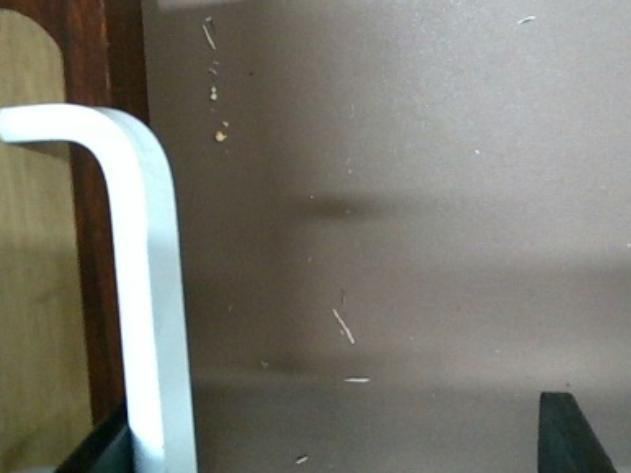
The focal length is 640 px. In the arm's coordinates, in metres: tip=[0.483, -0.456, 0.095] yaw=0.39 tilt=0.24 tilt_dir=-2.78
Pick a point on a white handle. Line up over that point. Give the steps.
White handle: at (129, 153)
Going straight down, the gripper lands at: (429, 295)
Gap right in the picture ≈ -0.033 m
Gap up in the picture ≈ 0.069 m
Picture right, in the arm's axes = (cos(yaw), sin(yaw)) = (cos(0.39), sin(0.39)) = (0.925, 0.380)
Picture up, in the arm's axes = (-sin(yaw), cos(yaw)) = (-0.380, 0.925)
Move = gap right × picture right + gap up × picture up = -0.033 × (0.925, 0.380) + 0.069 × (-0.380, 0.925) = (-0.057, 0.051) m
New position = tip + move = (0.483, -0.456) + (-0.057, 0.051) = (0.426, -0.405) m
Distance to move = √((-0.057)² + 0.051²) = 0.076 m
Lined up to begin with (within 0.02 m)? 0.076 ≥ 0.02, so no
